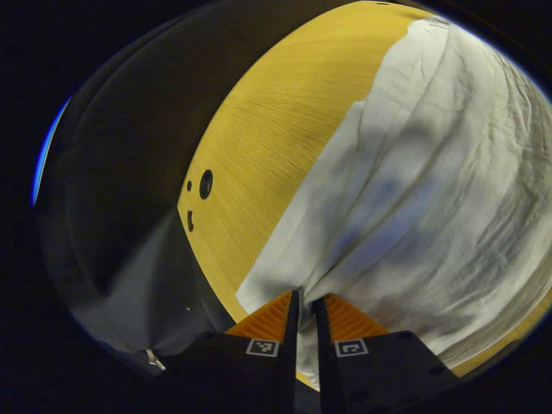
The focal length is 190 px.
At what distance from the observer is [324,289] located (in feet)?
0.36

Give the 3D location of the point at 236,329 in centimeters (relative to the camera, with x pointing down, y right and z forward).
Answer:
(7.1, -2.4, 7.4)

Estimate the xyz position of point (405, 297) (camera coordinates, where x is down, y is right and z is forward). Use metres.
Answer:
(0.062, 0.073, 0.076)

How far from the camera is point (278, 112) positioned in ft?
0.62

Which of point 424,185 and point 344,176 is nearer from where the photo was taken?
point 424,185

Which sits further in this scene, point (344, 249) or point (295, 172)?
point (295, 172)

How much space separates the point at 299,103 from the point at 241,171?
0.373ft

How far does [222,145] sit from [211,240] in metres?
0.17

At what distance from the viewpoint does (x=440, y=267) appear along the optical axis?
0.07 meters

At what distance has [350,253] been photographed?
0.10 meters

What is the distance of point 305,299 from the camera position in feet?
0.38

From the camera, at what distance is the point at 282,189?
0.553 feet

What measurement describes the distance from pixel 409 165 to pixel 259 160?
0.504 feet

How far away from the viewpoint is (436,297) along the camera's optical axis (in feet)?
0.21

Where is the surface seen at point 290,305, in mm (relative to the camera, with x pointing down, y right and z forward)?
(70, 7, 100)

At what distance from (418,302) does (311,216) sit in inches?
3.94

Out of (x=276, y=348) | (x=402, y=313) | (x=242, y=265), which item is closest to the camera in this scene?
(x=276, y=348)

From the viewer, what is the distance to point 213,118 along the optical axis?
354 mm

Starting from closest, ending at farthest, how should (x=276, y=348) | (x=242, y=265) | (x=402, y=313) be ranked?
(x=276, y=348) → (x=402, y=313) → (x=242, y=265)

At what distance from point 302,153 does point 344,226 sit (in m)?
0.09

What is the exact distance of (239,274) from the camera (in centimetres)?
21.0

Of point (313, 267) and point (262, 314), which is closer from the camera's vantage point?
point (262, 314)
